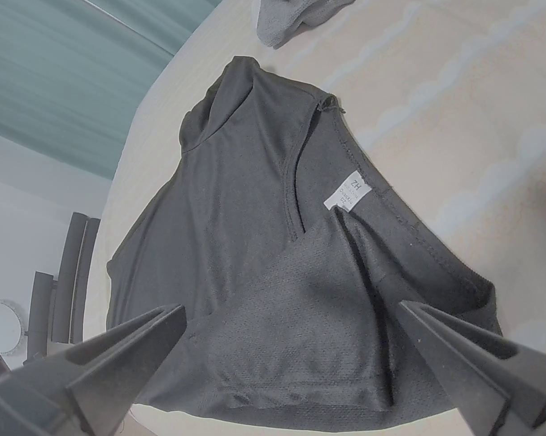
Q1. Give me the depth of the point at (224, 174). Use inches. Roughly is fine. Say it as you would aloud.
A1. Ten inches

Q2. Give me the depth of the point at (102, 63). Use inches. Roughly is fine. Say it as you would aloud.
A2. Forty-seven inches

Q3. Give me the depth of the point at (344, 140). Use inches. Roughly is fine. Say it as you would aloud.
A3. Six inches

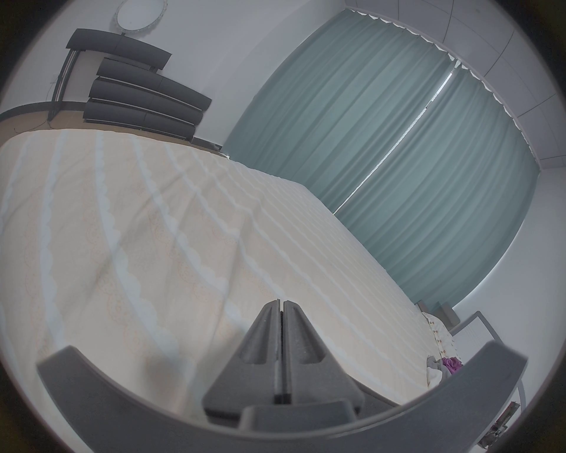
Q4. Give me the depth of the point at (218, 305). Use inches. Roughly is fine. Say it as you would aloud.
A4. Five inches

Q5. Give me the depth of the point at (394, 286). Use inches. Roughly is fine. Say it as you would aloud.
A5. Thirty-one inches

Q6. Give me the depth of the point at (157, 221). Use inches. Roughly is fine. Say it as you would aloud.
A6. Six inches

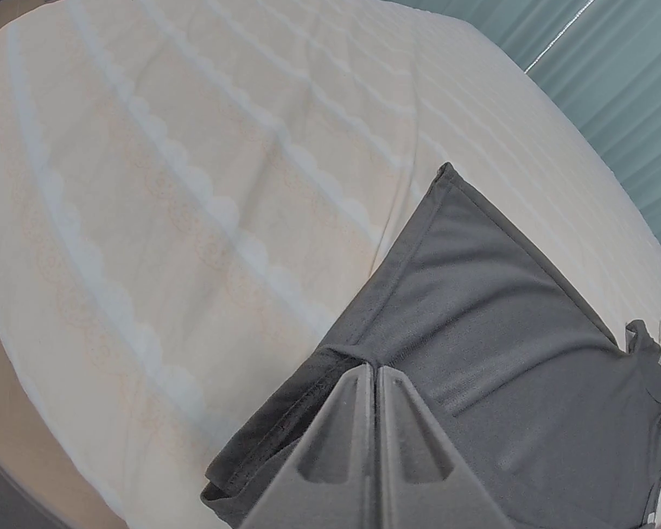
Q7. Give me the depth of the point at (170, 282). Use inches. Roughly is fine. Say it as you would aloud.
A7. Six inches

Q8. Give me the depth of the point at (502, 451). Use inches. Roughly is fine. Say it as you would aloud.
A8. Six inches

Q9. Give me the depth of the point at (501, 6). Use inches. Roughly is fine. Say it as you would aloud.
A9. Thirty-four inches

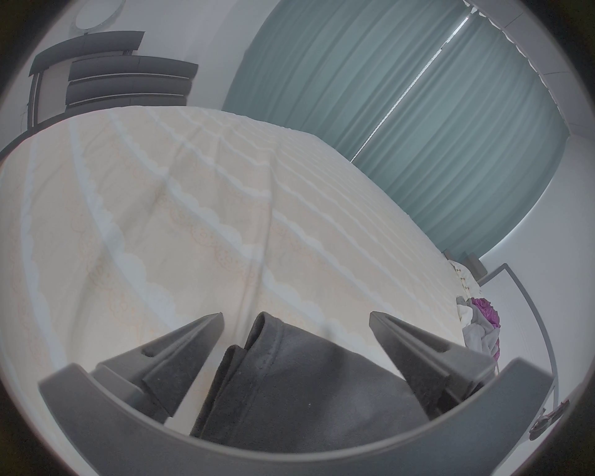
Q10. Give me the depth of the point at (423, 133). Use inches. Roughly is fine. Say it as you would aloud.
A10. Thirty-seven inches

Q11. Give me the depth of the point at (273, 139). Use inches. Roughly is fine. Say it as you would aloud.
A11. Sixteen inches

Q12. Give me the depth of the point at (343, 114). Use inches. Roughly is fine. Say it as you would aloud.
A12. Forty-five inches

